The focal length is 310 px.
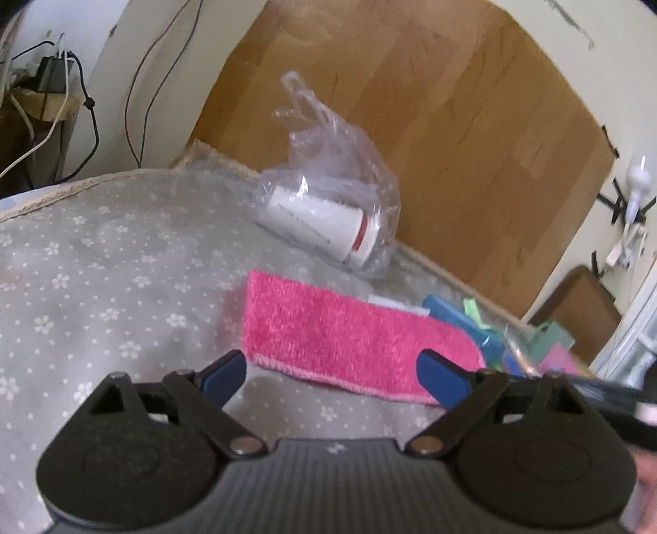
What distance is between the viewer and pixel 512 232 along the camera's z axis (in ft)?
1.705

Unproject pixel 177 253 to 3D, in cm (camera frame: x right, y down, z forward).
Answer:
(-13.4, -2.4, 23.1)

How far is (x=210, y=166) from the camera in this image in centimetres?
44.7

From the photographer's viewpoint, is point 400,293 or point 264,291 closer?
point 264,291

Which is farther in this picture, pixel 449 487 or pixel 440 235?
pixel 440 235

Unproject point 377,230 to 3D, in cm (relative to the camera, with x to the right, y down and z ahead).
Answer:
(5.7, -7.1, 41.4)

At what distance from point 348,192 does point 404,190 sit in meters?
0.130

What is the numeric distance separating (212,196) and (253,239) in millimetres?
107

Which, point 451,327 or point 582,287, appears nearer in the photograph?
point 451,327

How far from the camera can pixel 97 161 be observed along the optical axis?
1.218 feet

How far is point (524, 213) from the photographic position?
501 mm

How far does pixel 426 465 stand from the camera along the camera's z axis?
0.052m

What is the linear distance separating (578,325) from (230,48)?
0.960 meters

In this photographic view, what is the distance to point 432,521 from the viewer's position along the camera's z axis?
0.120 ft

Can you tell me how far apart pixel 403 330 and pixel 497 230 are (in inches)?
15.04

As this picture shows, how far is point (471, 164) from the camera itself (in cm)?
46.2

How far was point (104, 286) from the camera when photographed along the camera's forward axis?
0.496 ft

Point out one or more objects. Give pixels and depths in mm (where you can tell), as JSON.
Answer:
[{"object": "clear plastic bag", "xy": [324, 205]}, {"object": "grey flower-print cover", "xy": [102, 267], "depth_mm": 164}, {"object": "power adapter", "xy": [53, 70]}, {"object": "wooden headboard", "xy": [451, 123], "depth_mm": 430}, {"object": "folded pink towel", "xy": [349, 337], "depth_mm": 233}]
